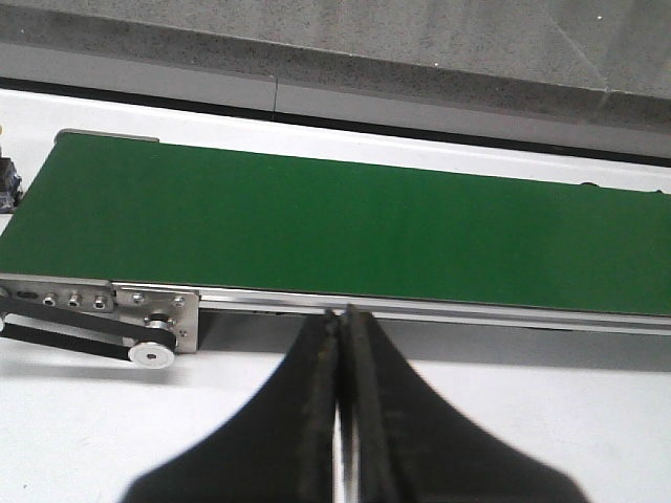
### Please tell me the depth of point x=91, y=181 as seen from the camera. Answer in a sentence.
Point x=91, y=181 appears at a camera distance of 14.9 inches.

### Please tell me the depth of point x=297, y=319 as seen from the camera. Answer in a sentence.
Point x=297, y=319 appears at a camera distance of 16.0 inches.

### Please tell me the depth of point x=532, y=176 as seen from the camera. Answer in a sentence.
Point x=532, y=176 appears at a camera distance of 23.8 inches.

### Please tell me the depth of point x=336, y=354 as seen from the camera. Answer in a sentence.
Point x=336, y=354 appears at a camera distance of 3.9 inches.

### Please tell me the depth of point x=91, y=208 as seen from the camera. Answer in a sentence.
Point x=91, y=208 appears at a camera distance of 14.2 inches.

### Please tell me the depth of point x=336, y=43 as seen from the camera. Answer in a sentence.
Point x=336, y=43 appears at a camera distance of 22.0 inches.

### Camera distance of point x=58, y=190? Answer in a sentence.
From the viewpoint of this photo, point x=58, y=190 is 14.5 inches away.

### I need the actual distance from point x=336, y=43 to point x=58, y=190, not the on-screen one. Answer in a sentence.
A string stretched from point x=336, y=43 to point x=58, y=190 would measure 12.7 inches.

